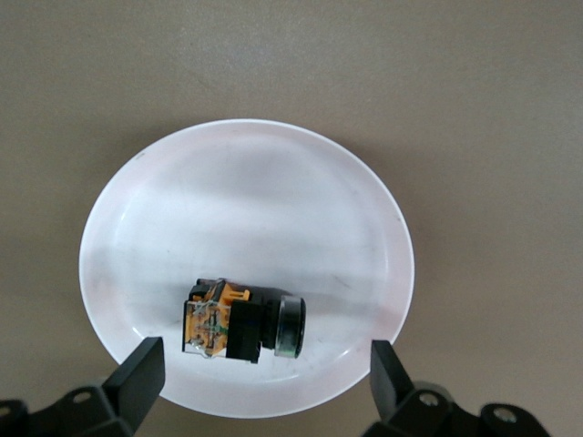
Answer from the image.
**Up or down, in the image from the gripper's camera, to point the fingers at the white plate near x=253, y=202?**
up

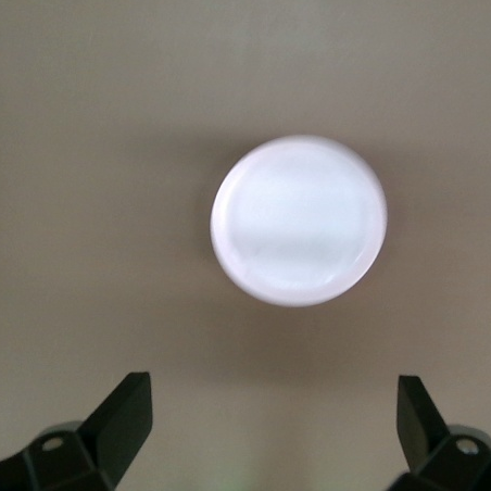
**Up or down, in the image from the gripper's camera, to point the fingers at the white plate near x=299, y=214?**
up

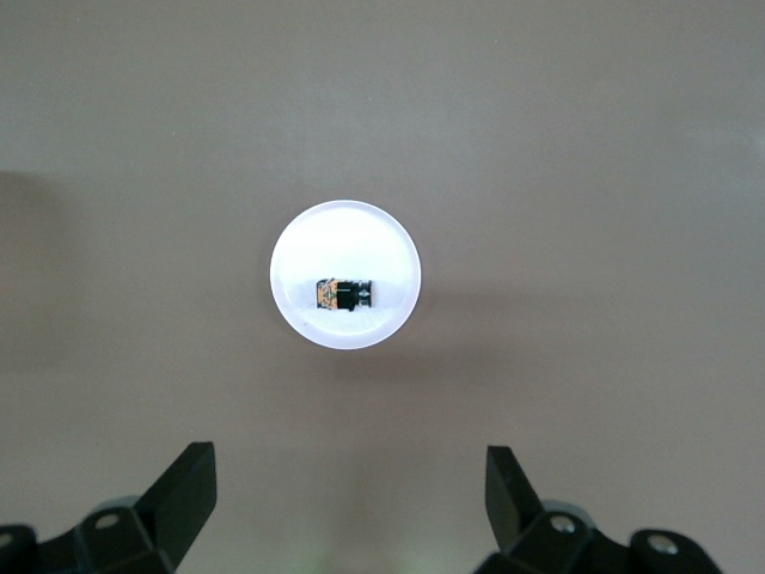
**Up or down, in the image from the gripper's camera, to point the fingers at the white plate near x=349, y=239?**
up

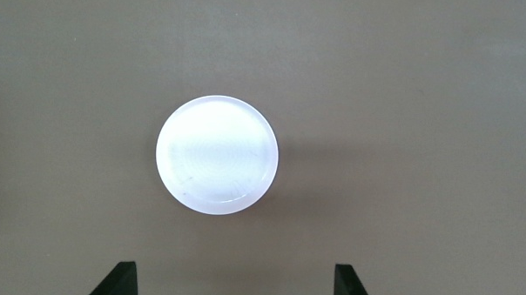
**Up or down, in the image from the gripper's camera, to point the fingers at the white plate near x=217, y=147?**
up

